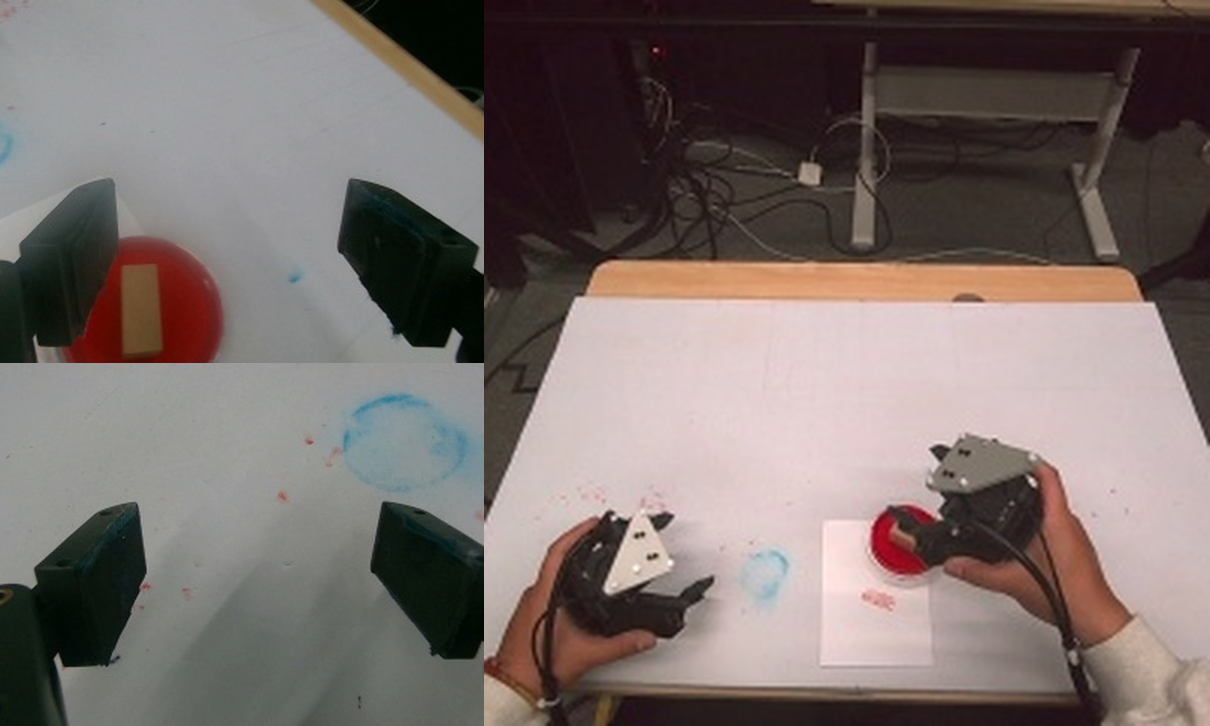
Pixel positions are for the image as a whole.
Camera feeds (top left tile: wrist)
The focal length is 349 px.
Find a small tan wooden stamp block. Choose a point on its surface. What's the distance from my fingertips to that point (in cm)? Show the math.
Where the fingertips would meet: pixel (229, 211), depth ≈ 11.2 cm
Small tan wooden stamp block: pixel (141, 310), depth ≈ 13.7 cm
Forward = object depth - fingertip depth = 13.7 - 11.2 = 2.5 cm
Right of the fingertips ≈ -3.3 cm
Down from the fingertips ≈ 4.1 cm
Total distance = √(forward² + right² + down²) = √(2.5² + (-3.3)² + 4.1²) = 5.8 cm
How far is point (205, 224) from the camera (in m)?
0.21
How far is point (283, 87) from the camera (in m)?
0.30
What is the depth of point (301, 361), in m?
0.18
